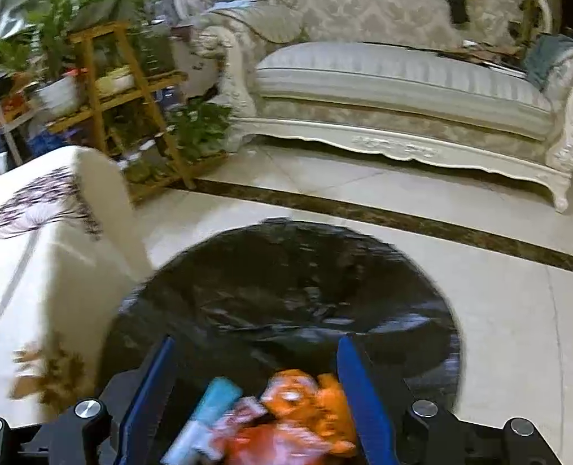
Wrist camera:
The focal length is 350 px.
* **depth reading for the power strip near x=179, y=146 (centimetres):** Not in frame.
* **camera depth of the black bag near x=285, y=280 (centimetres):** 35
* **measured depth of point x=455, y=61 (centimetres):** 116
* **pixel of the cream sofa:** x=398, y=77
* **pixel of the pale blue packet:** x=200, y=421
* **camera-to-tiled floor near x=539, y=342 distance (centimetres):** 75
